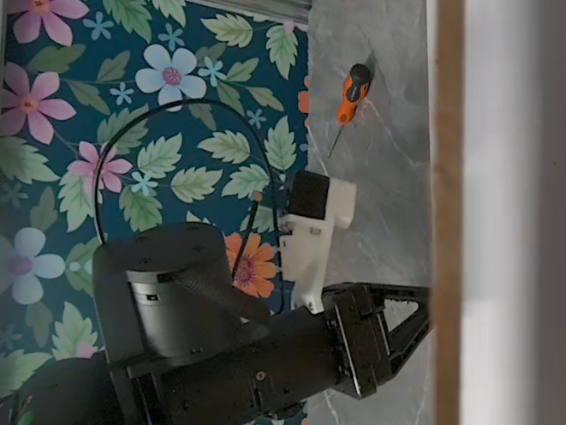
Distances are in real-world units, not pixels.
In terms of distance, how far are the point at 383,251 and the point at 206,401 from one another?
29.8cm

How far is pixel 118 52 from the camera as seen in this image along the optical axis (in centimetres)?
90.7

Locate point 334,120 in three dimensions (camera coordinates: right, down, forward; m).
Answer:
(0.076, -0.111, 0.761)

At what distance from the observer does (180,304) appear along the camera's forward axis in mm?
321

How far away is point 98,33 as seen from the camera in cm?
90.4

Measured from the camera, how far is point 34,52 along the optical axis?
880 mm

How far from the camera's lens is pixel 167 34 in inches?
36.50

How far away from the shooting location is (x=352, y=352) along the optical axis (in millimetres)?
362

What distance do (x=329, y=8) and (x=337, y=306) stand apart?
0.54m

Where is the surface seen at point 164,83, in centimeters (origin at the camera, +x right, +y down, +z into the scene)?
(-15.1, -17.2, 91.8)

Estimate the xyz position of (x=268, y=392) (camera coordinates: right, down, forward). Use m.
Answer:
(-0.004, 0.103, 0.358)

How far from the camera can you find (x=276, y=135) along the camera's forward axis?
0.95 metres

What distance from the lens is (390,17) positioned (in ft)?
2.02

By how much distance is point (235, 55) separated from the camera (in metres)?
0.95
